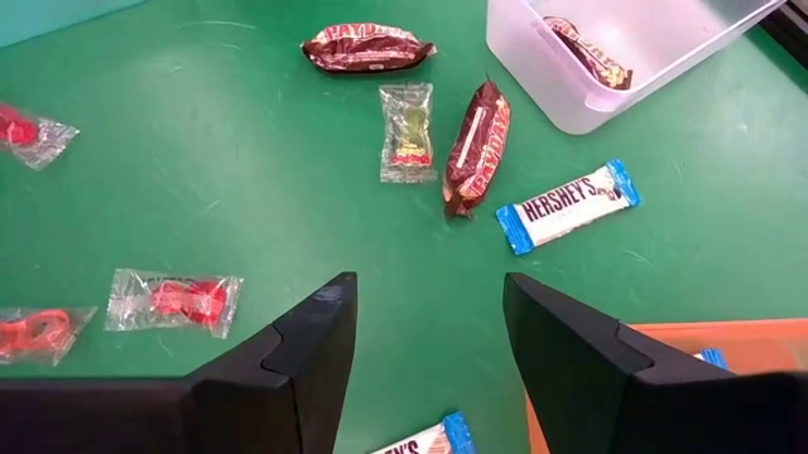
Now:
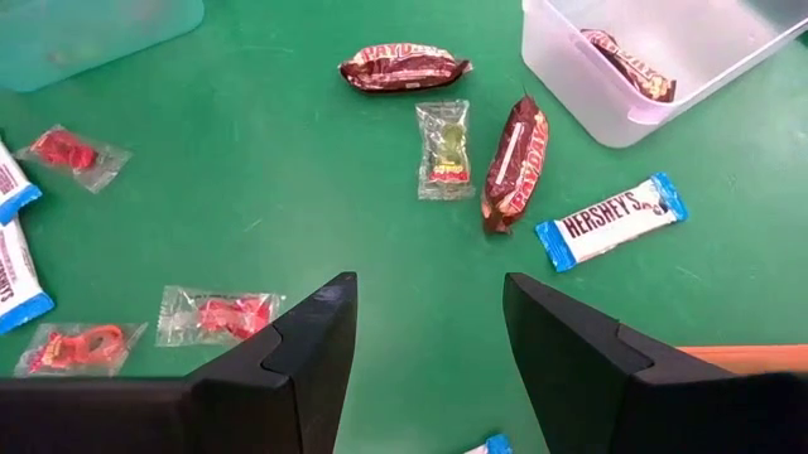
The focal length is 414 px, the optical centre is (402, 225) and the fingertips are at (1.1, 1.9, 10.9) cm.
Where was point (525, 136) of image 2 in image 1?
[487, 121]
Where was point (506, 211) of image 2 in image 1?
[466, 194]
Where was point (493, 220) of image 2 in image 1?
[453, 203]
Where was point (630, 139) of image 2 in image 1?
[588, 126]
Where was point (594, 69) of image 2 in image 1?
[554, 57]
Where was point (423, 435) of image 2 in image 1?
[384, 416]
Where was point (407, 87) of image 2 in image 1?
[370, 68]
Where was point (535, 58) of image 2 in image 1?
[499, 43]
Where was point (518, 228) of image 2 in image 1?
[478, 212]
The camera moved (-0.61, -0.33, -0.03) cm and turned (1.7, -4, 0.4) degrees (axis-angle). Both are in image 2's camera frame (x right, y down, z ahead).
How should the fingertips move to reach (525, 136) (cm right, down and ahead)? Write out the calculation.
Same point in image 1: (487, 121)
Lens distortion: small
Without the rotation = (487, 121) rotated by (-1.7, 4, -0.4) degrees = (516, 132)
Disparity in x = 516 − 525 = -9 px, too small to triangulate
Estimated depth ≈ 25.7 cm
Right of the camera = (x − centre x) × depth / focal length = (525 − 402) × 25.7 / 414 = 7.6 cm
Down from the camera = (y − centre y) × depth / focal length = (136 − 225) × 25.7 / 414 = -5.5 cm
Offset = (right, down, depth) − fingertips = (7.6, -5.5, 25.7) − (1.1, 1.9, 10.9) = (6.5, -7.4, 14.8) cm
Between the fingers? no
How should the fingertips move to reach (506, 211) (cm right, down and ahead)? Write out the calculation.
Same point in image 1: (466, 194)
Lens distortion: small
Without the rotation = (466, 194) rotated by (-1.7, 4, -0.4) degrees = (496, 205)
Disparity in x = 496 − 506 = -10 px
Pixels from centre = 496 − 402 = 94 px
Depth = (focal length × move right − pixels from centre × move ahead) / disparity = (414 × (-0.61) − 94 × (-0.03)) / (-10) = (-252.54 − (-2.82)) / (-10) = -249.72 / (-10) = 25.0 cm
Right of the camera = (x − centre x) × depth / focal length = (506 − 402) × 25.0 / 414 = 6.3 cm
Down from the camera = (y − centre y) × depth / focal length = (211 − 225) × 25.0 / 414 = -0.8 cm
Offset = (right, down, depth) − fingertips = (6.3, -0.8, 25.0) − (1.1, 1.9, 10.9) = (5.2, -2.7, 14.1) cm
Between the fingers? no
